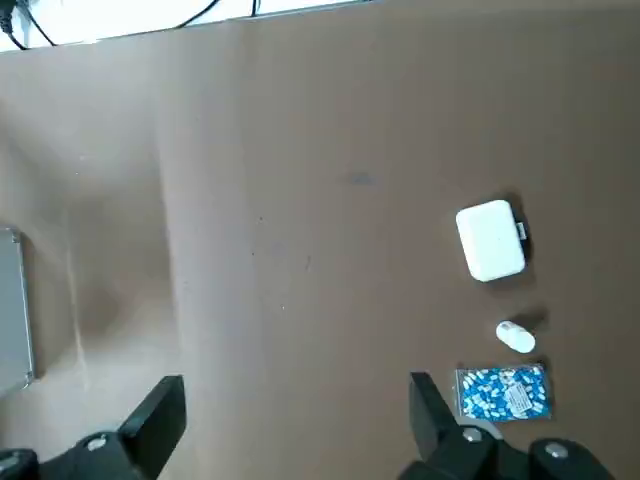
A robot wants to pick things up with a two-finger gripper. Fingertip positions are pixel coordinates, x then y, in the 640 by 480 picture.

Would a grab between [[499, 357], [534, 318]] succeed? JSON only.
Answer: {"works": true}

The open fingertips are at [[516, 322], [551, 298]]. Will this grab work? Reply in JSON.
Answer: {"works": false, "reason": "finger_hits_object"}

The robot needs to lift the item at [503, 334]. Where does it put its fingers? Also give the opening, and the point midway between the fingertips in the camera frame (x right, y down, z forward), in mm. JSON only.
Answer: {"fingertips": [[505, 351], [524, 321]], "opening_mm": 51, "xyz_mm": [278, 136, 553]}

